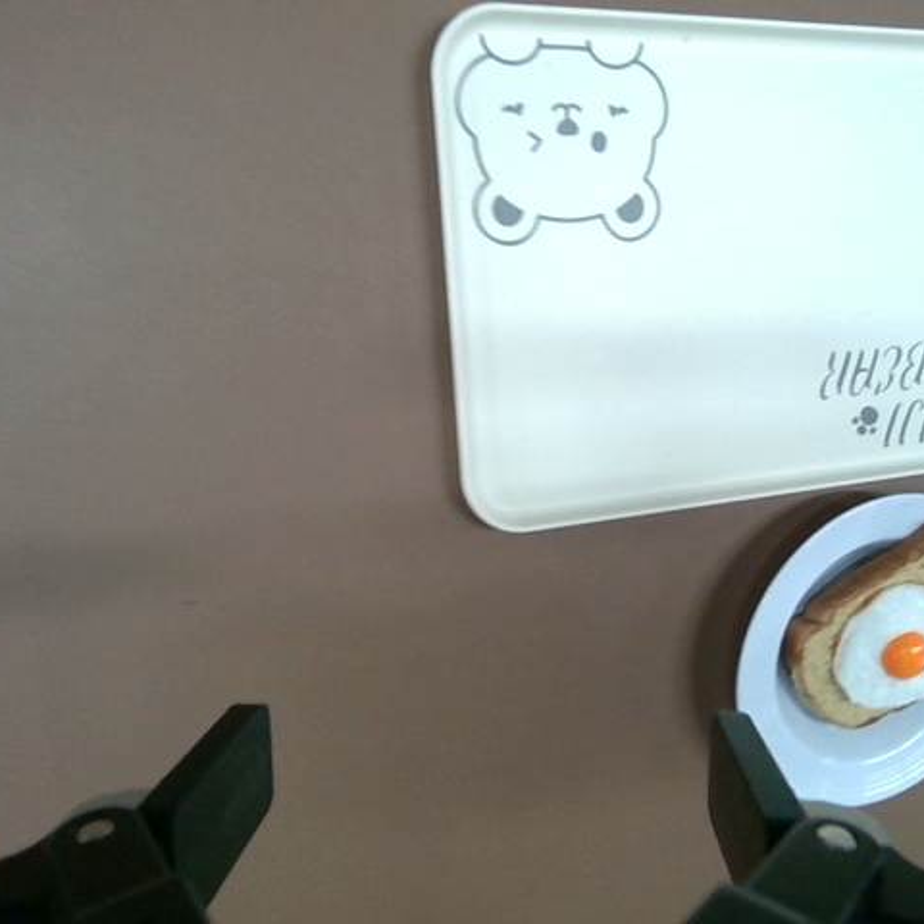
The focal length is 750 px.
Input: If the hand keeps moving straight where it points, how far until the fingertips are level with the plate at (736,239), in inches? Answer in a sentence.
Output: To be level with the plate at (736,239), the gripper must still advance 11.0 inches.
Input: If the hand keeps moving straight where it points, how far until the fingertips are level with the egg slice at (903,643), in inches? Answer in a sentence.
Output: To be level with the egg slice at (903,643), the gripper must still advance 11.8 inches.
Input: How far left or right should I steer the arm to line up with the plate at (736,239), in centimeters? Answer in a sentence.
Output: Taken left-right from the claw, the plate at (736,239) is located 12.3 centimeters right.
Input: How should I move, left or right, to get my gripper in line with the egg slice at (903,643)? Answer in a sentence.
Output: With the gripper as reference, the egg slice at (903,643) sits to the right.
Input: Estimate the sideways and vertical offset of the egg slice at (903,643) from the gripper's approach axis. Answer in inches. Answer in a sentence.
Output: To line the gripper up with the egg slice at (903,643) in its own frame, it should move 9.5 inches right and 2.9 inches down.
